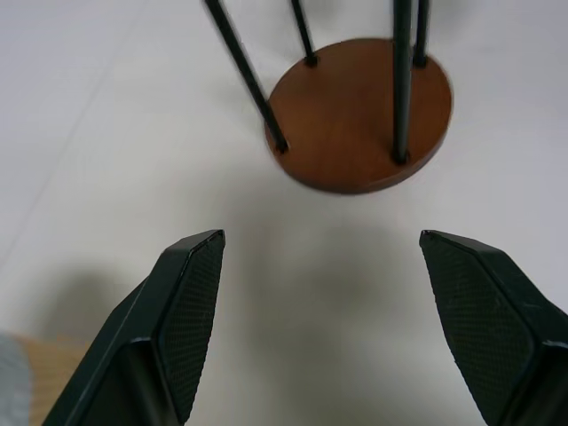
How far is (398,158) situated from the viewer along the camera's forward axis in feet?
0.56

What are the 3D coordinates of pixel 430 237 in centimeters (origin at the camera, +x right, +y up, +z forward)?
(4.2, -0.7, 10.1)

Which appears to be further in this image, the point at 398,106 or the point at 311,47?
the point at 311,47

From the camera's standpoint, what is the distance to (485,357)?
0.232 ft

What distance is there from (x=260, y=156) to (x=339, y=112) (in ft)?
0.18

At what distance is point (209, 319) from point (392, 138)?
136 mm

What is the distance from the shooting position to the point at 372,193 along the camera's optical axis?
0.19 metres

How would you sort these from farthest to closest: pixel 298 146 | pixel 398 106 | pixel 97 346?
pixel 298 146, pixel 398 106, pixel 97 346

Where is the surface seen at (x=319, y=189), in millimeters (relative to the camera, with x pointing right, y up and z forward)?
(20, 14, 192)

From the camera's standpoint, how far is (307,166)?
0.19m

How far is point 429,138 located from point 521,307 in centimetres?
12.9

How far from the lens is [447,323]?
88mm

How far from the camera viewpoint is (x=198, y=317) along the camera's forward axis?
7.8cm

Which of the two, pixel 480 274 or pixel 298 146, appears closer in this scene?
pixel 480 274

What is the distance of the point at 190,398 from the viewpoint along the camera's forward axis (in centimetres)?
7.3

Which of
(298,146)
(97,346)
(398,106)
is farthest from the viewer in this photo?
(298,146)

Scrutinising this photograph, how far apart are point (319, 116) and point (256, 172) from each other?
0.05m

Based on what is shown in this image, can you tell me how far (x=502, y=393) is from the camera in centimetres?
6.6

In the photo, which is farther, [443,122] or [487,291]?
[443,122]

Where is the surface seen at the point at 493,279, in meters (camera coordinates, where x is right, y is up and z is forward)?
(0.042, -0.013, 0.069)

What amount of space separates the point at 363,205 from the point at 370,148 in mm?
30

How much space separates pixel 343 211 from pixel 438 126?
0.211ft

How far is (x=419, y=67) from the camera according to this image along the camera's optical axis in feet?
0.62
